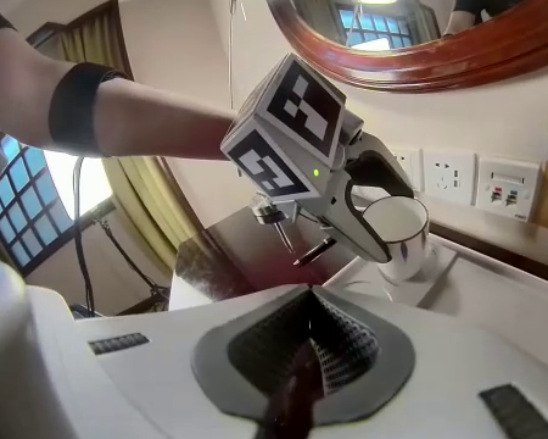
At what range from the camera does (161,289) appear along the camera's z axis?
120.4cm

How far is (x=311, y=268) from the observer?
337mm

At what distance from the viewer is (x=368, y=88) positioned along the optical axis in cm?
24.2

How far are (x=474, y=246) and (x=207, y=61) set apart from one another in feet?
4.754

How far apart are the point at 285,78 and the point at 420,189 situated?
1.079 ft

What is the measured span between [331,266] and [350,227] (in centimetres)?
19.2

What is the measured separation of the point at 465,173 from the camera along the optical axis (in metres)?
0.176

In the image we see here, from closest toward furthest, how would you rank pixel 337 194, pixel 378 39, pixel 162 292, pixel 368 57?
pixel 337 194 < pixel 378 39 < pixel 368 57 < pixel 162 292

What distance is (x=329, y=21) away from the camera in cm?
22.9

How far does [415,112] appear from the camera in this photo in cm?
20.8

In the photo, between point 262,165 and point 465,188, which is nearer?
point 262,165

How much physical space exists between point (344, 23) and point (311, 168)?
0.362 meters

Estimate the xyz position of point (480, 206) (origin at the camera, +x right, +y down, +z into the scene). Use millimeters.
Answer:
(313, -6, 174)

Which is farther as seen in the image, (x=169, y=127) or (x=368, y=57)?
(x=368, y=57)

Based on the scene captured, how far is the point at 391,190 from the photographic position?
0.194 metres

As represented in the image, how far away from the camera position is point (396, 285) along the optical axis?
21.1 centimetres

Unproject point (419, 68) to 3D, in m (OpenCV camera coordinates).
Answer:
(0.191, -0.202, 0.146)

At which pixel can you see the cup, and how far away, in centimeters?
(401,223), 17.7 centimeters
